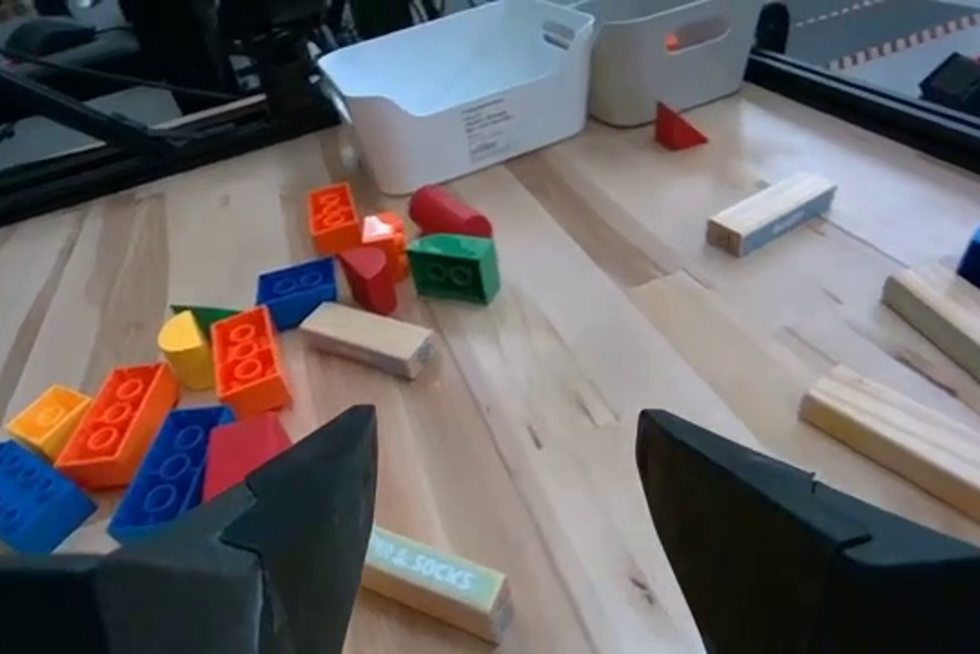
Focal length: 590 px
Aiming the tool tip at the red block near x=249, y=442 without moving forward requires 3.8 inches left and 2.9 inches down.
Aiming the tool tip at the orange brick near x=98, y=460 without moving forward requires 6.8 inches left and 3.6 inches down.
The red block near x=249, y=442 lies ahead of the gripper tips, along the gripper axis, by 4.7 inches.
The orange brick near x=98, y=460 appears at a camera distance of 10.4 inches.
